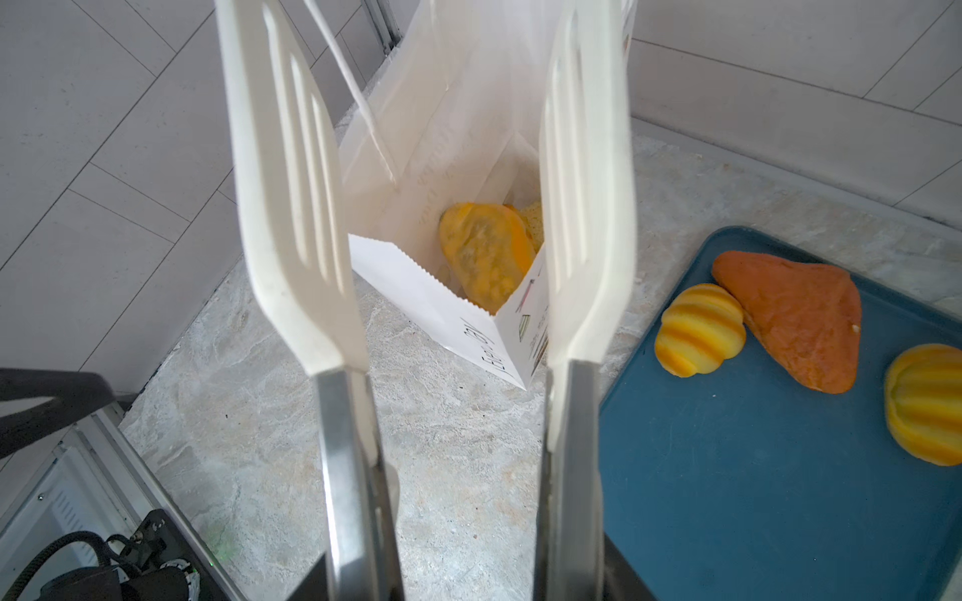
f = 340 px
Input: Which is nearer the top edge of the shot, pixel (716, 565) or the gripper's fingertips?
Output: the gripper's fingertips
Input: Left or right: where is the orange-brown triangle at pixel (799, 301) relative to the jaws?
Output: right
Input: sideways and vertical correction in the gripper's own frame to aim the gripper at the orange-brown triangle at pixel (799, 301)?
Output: right 303 millimetres; down 30 millimetres
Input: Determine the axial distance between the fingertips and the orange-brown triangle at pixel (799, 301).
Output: about 212 millimetres
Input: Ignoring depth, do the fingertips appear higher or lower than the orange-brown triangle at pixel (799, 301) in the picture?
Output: lower
